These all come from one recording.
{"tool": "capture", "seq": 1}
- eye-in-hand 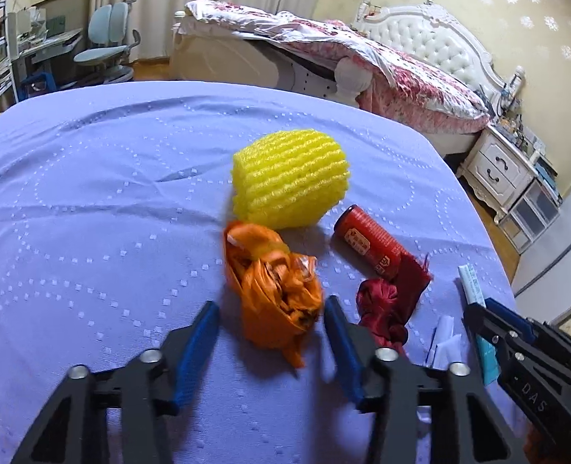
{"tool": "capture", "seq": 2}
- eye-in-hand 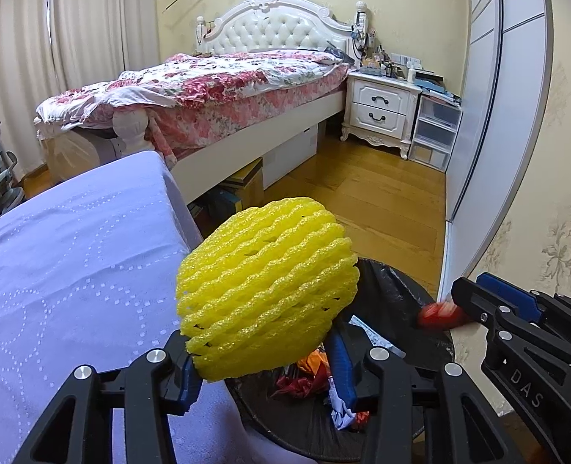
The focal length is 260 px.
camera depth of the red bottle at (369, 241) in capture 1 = 15.1 cm.
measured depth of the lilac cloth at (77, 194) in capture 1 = 14.2 cm.
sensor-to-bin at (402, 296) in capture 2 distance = 31.9 cm.
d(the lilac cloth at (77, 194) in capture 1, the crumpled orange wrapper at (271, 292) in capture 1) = 15.9 cm.
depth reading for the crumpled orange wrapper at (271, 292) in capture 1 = 9.9 cm.
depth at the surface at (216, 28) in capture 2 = 206.9 cm.
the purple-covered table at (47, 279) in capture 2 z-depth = 15.8 cm.
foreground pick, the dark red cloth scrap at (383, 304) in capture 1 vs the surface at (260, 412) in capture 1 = The surface at (260, 412) in capture 1.
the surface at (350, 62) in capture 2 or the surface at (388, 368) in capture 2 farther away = The surface at (350, 62) in capture 2.
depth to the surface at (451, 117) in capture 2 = 139.2 cm.
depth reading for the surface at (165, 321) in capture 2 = 14.1 cm.
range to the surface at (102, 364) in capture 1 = 8.6 cm.
